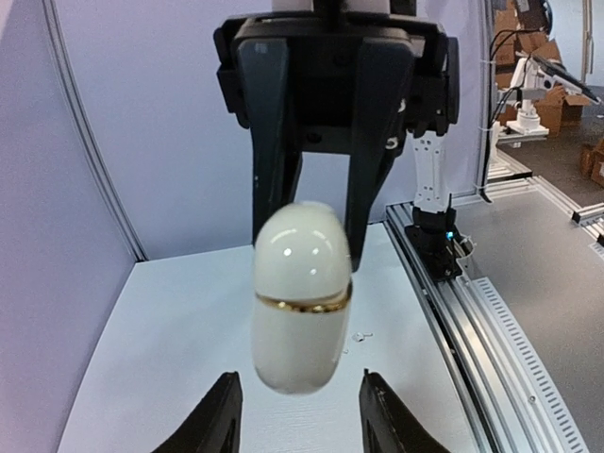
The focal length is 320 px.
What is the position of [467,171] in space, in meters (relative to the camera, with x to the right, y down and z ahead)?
(0.477, -0.144, 0.819)

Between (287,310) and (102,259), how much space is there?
830mm

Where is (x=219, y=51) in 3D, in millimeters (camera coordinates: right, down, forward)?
(-36, -76, 126)

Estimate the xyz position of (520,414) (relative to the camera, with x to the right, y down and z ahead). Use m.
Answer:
(0.328, 0.286, 0.338)

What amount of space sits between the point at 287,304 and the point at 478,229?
793 millimetres

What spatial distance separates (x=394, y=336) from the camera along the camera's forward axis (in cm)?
52.3

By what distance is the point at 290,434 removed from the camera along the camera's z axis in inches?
15.93

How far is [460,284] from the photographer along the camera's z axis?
587mm

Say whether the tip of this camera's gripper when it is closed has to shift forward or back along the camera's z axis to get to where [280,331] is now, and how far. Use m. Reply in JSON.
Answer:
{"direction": "back", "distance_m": 0.031}

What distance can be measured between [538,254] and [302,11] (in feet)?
2.459

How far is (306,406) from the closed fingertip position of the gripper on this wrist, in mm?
421

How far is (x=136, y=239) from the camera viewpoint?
0.872m

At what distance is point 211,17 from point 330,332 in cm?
72.8

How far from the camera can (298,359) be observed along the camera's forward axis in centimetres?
6.1

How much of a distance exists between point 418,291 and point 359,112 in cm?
57.5

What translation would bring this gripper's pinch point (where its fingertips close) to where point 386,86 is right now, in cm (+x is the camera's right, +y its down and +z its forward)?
(2.9, -9.8, 0.5)

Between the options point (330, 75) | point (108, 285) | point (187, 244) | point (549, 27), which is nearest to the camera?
point (330, 75)

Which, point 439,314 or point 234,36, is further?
point 439,314

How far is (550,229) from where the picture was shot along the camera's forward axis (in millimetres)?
653

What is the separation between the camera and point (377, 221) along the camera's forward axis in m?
0.893

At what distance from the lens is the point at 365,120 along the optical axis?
9.9 centimetres

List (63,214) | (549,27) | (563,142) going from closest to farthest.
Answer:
1. (549,27)
2. (63,214)
3. (563,142)

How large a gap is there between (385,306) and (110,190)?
748mm

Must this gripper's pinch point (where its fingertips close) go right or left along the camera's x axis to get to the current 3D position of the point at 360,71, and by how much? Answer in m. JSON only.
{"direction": "right", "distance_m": 0.020}

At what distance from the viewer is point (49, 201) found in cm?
54.6

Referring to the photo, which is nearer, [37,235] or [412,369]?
[412,369]
